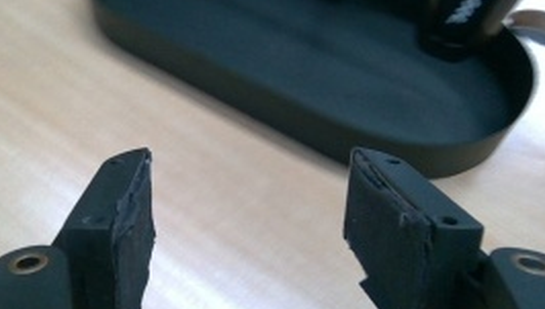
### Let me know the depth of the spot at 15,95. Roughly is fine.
0.25 m.

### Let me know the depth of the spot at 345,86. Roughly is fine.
0.28 m.

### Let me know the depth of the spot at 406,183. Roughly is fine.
0.09 m.

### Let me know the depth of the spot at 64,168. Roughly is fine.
0.22 m.

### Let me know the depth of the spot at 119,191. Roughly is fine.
0.08 m.

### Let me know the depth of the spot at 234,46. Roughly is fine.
0.30 m.

